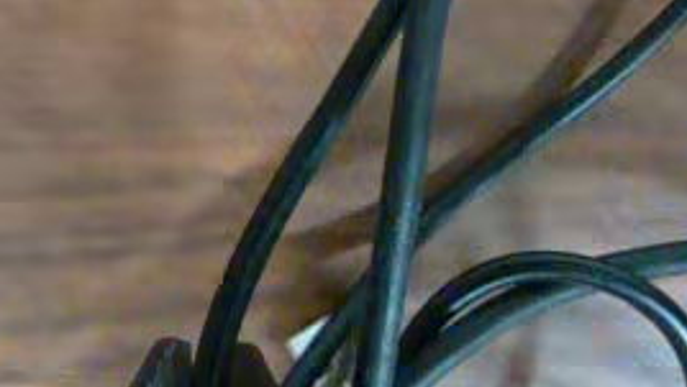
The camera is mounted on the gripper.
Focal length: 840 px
* **sensor-to-surface at (221, 44) distance:** 11.9 cm
* **distance from camera to the surface at (665, 78):** 13.2 cm
* **depth reading for the surface at (580, 365):** 13.4 cm
* **est. distance the surface at (460, 37) to the surface at (142, 201):** 5.3 cm
* **the surface at (142, 201) observed depth:** 11.9 cm
* **camera range to the surface at (460, 37):** 12.6 cm
